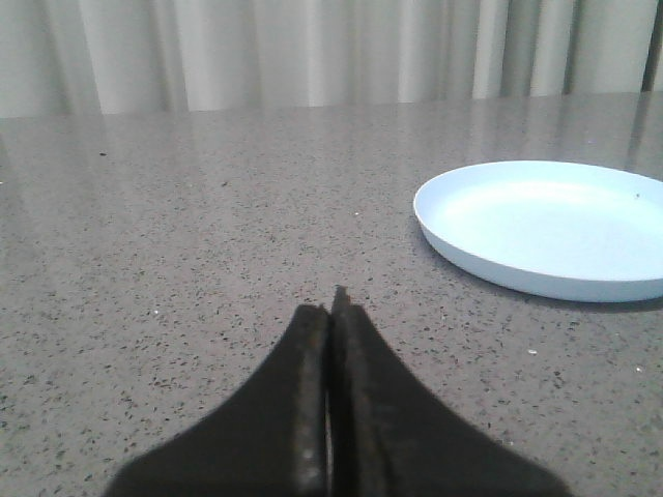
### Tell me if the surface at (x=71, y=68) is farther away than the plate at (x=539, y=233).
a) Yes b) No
a)

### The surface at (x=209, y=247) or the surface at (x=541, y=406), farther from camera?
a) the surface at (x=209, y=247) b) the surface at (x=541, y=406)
a)

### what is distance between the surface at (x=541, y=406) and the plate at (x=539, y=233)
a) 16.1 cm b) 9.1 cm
a)

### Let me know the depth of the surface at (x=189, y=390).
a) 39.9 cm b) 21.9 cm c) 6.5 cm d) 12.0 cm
b)

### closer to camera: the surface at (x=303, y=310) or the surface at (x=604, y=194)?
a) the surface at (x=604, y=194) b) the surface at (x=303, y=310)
b)

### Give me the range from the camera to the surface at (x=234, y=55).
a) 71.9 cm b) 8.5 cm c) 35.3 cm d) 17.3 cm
a)

